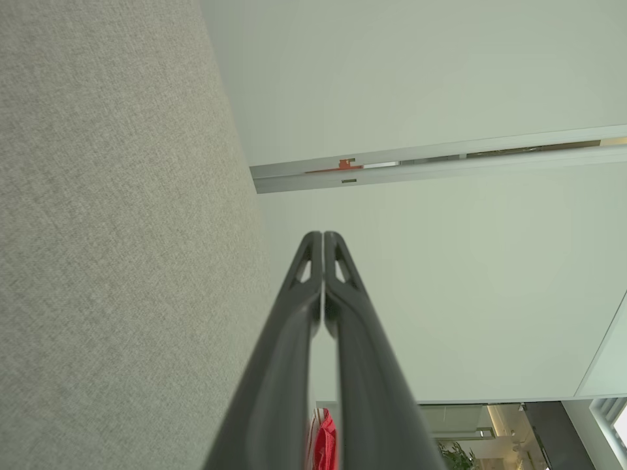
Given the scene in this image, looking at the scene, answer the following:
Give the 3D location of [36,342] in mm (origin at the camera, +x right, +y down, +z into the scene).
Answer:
(-124, 48, 138)

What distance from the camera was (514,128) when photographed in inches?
25.33

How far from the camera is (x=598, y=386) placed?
1.119 metres

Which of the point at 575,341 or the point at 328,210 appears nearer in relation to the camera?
the point at 328,210

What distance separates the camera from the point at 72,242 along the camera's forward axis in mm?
156

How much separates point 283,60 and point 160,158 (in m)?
0.483

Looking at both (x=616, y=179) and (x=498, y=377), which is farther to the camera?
(x=498, y=377)

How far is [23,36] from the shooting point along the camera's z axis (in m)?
0.135

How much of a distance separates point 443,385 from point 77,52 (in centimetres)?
131.5

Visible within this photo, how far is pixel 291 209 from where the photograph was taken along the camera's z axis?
2.618 ft

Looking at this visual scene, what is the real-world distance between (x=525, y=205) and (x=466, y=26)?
427mm

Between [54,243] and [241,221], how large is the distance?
22.1 centimetres

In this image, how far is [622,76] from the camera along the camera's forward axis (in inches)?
22.53

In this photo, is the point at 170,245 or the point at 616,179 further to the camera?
the point at 616,179

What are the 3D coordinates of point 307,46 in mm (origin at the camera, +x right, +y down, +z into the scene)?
(-11, -363, 592)

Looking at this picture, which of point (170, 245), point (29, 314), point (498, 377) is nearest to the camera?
point (29, 314)

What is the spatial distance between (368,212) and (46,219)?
0.693 m

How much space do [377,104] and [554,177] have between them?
1.438 feet

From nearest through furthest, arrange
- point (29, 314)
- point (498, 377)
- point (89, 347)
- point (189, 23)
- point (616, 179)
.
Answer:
point (29, 314), point (89, 347), point (189, 23), point (616, 179), point (498, 377)

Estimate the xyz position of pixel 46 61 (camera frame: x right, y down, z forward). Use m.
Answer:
(-0.130, -0.085, 0.145)

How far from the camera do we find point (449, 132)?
0.658 m

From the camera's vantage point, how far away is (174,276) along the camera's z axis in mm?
233

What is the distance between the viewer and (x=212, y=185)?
0.987ft
